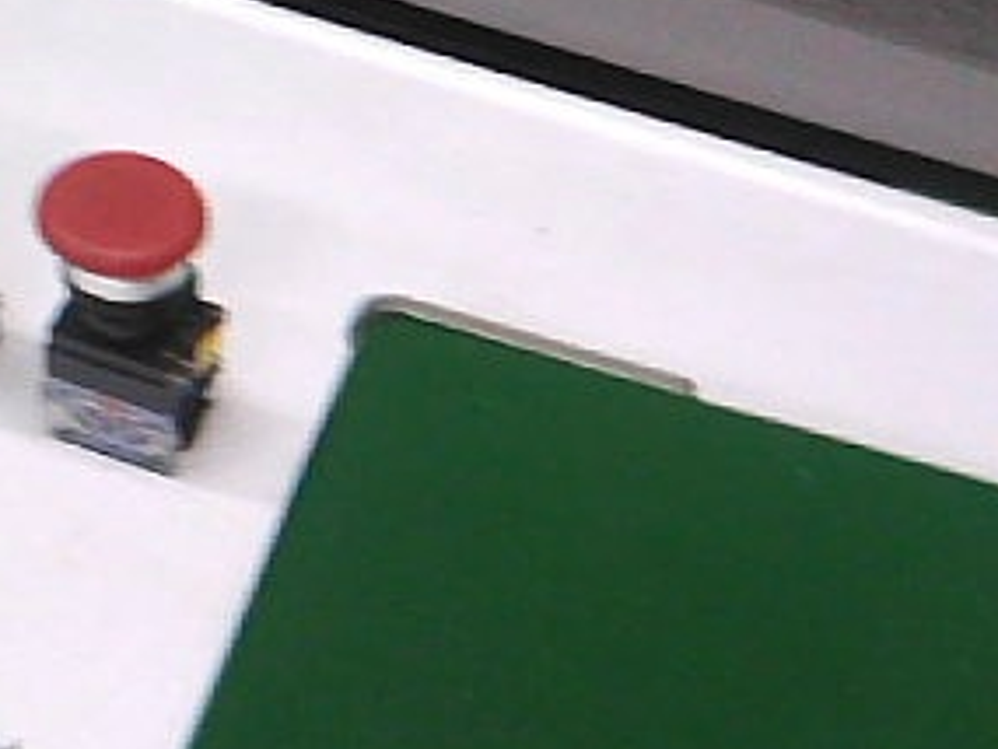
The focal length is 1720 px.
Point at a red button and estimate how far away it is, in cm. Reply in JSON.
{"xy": [117, 211], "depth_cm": 39.4}
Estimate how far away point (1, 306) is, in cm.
46.7
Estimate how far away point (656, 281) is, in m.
0.52
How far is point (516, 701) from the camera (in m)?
0.34
